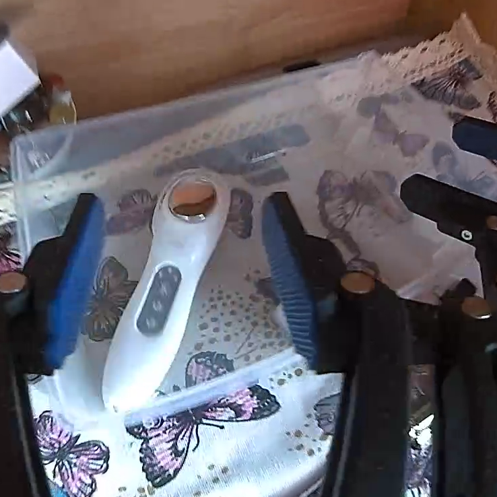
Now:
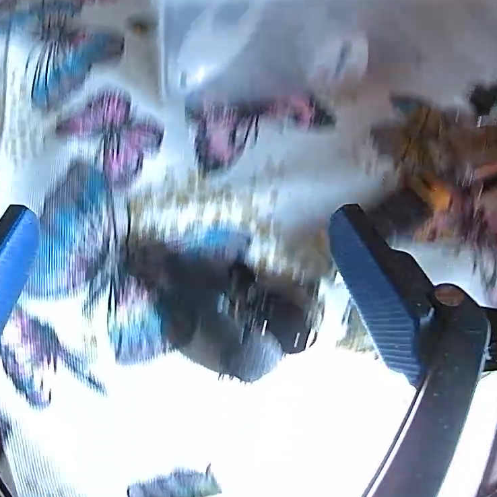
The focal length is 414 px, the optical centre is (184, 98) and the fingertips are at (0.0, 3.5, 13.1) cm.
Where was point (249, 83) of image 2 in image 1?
[186, 379]
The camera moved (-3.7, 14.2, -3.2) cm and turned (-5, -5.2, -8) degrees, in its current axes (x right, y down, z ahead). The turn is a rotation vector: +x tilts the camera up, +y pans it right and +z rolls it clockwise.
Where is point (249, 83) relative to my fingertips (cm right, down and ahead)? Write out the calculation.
Match in image 1: (186, 379)
Lens distortion: too large to triangulate
Depth ≈ 20.7 cm
Right of the camera = (x - centre x) · depth / focal length = (249 - 184) · 20.7 / 414 = 3.2 cm
Down from the camera = (y - centre y) · depth / focal length = (83 - 98) · 20.7 / 414 = -0.8 cm
From the fingertips = (right, down, depth) - fingertips = (3.2, -0.8, 20.7) - (0.0, 3.5, 13.1) = (3.2, -4.3, 7.6) cm
Between the fingers? no
